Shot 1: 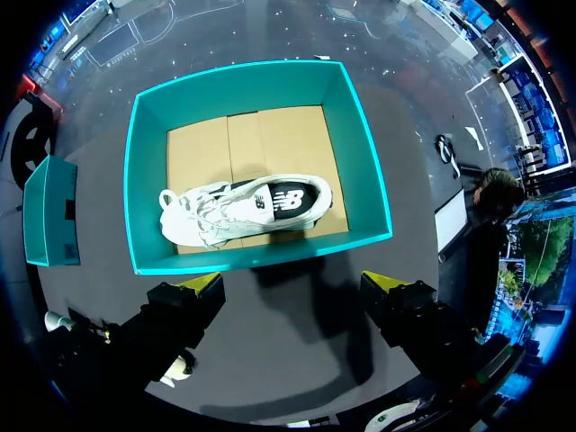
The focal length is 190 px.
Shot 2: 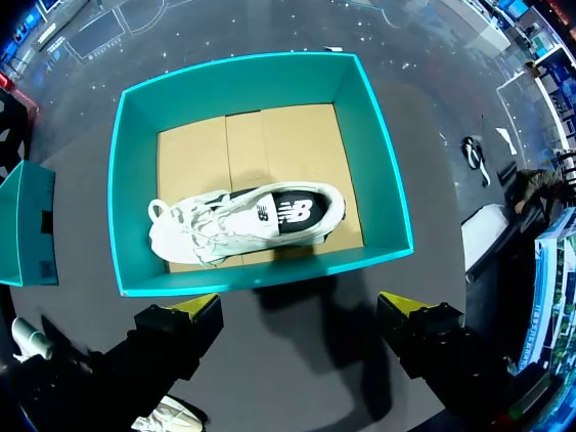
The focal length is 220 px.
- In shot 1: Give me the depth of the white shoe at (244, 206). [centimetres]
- 26.2 cm
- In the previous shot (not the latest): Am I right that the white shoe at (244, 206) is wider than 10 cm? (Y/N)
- N
